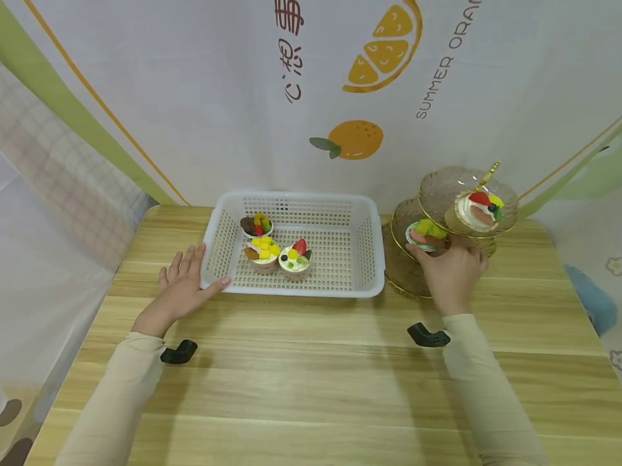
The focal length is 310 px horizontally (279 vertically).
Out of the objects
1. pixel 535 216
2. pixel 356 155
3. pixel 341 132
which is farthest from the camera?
pixel 535 216

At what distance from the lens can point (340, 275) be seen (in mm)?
671

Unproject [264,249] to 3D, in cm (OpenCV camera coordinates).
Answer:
(-9.3, 3.8, 61.8)

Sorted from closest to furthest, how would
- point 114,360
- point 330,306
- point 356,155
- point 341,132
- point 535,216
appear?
point 114,360
point 341,132
point 356,155
point 330,306
point 535,216

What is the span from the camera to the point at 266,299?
25.45 inches

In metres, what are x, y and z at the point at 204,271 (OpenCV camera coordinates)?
(-0.198, 0.081, 0.568)

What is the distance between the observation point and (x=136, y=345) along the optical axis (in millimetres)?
417

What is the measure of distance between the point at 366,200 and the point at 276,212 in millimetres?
208

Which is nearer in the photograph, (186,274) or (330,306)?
(186,274)

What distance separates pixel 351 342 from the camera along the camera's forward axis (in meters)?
0.593

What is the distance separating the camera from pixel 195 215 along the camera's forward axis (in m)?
0.769

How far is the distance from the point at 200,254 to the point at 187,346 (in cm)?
17.8

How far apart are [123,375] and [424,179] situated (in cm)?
55.0

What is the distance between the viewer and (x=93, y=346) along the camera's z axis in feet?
1.882

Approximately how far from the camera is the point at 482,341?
0.438m

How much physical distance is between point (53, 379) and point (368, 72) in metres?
0.741

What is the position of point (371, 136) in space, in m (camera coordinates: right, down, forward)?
(0.103, -0.183, 0.523)

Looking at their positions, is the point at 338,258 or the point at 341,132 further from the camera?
the point at 338,258

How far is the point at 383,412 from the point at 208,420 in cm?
29.2

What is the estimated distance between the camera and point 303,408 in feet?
1.710

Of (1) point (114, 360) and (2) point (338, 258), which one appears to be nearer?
(1) point (114, 360)

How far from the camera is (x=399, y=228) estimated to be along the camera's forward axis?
60.9cm

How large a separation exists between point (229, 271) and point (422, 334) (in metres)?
0.403
